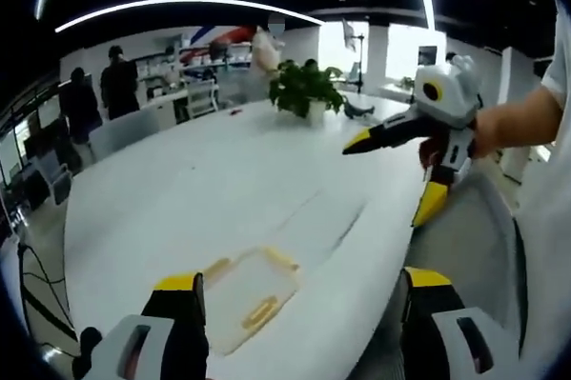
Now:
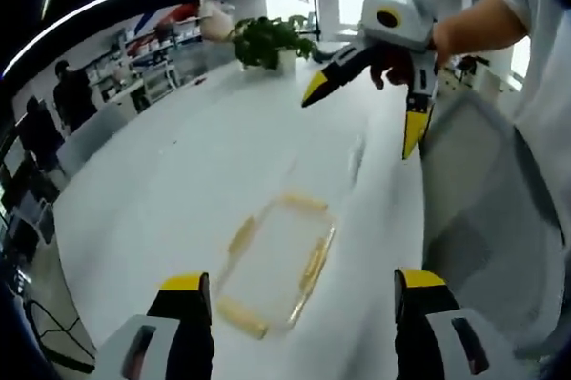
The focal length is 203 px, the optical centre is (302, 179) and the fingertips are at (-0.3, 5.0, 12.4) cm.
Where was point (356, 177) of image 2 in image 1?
[334, 249]
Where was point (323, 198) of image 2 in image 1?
[297, 259]
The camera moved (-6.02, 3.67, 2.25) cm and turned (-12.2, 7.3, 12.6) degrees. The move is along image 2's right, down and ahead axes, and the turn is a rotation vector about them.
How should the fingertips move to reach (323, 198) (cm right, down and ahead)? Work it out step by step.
Same point in image 1: (297, 259)
Lens distortion: small
With the camera's turn undone = (297, 259) rotated by (12.2, -7.3, -12.6) degrees = (284, 215)
Shift in x = 284 - 323 = -39 px
Pixels from centre = 284 - 302 = -18 px
Depth = (focal length * move right - pixels from centre * move ahead) / shift = (203 * (-6.02) - (-18) * 2.25) / (-39) = (-1222.06 - (-40.5)) / (-39) = -1181.56 / (-39) = 30.3 cm
Right of the camera = (x - centre x) * depth / focal length = (323 - 302) * 30.3 / 203 = 3.1 cm
Down from the camera = (y - centre y) * depth / focal length = (198 - 179) * 30.3 / 203 = 2.8 cm
Offset = (right, down, depth) - fingertips = (3.1, 2.8, 30.3) - (-0.3, 5.0, 12.4) = (3.4, -2.2, 17.9) cm
Would closing now pinch that exact spot? no
